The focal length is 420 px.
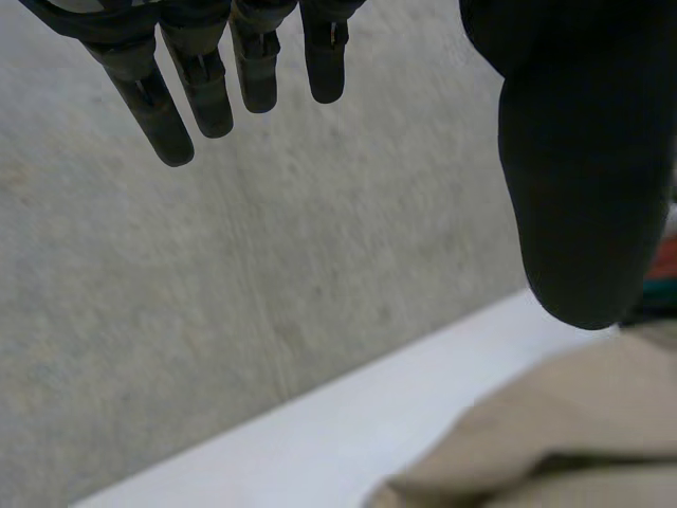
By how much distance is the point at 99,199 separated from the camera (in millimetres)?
537

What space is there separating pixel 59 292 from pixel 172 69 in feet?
1.105

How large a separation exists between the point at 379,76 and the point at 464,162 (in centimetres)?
24.5

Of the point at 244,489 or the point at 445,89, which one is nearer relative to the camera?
the point at 244,489

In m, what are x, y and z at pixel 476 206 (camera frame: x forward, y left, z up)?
(0.855, -0.282, 0.105)

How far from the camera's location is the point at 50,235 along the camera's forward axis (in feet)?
1.676

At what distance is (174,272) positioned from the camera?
0.578 metres

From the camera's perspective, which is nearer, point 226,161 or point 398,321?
point 226,161

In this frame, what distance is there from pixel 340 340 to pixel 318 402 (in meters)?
0.115

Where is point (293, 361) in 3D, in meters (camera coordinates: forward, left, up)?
(0.658, 0.073, -0.164)

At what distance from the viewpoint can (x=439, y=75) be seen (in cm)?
81.9

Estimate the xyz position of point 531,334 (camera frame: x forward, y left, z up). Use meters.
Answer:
(0.649, -0.302, -0.122)

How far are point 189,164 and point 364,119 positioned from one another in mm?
314

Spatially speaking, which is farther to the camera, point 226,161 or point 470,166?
point 470,166

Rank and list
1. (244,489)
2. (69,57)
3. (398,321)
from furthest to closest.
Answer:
(398,321), (69,57), (244,489)

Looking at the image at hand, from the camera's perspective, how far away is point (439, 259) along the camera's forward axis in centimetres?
80.4

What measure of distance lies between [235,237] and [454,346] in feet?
1.305

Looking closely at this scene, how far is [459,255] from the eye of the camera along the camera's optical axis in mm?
829

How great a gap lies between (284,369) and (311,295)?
12.4 centimetres

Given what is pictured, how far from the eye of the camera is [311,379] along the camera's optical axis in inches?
26.43

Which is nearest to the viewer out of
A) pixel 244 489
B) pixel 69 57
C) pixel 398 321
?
pixel 244 489

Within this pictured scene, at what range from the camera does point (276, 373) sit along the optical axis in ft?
2.112

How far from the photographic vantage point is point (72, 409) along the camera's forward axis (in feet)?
1.694
